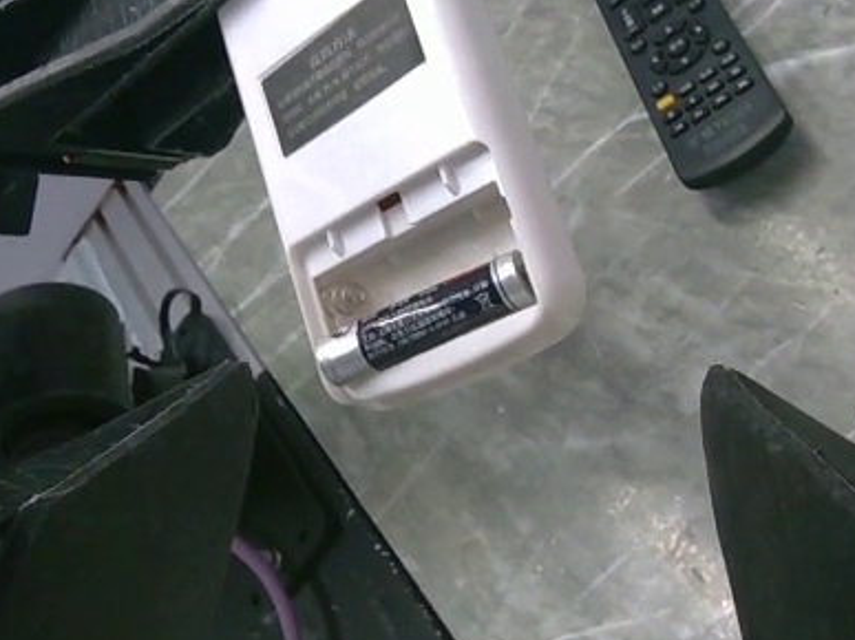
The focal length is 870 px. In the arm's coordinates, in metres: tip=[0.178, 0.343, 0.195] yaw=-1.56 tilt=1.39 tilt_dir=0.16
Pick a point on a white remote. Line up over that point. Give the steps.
White remote: at (363, 18)
Going straight down, the gripper lands at: (475, 385)
Offset right in the image ≈ -0.002 m
Offset up in the image ≈ 0.060 m
Image right, in the arm's axes = (cos(yaw), sin(yaw)) = (cos(-1.56), sin(-1.56)) = (0.011, -1.000)
Image up, in the arm's axes = (-sin(yaw), cos(yaw)) = (1.000, 0.011)
Move = offset right · image right + offset up · image up = -0.002 · (0.011, -1.000) + 0.060 · (1.000, 0.011) = (0.060, 0.003) m
Target = tip + move = (0.178, 0.343) + (0.060, 0.003) = (0.238, 0.346) m
Distance to move = √(0.060² + 0.003²) = 0.060 m
Already lined up (within 0.02 m)? 0.060 ≥ 0.02, so no
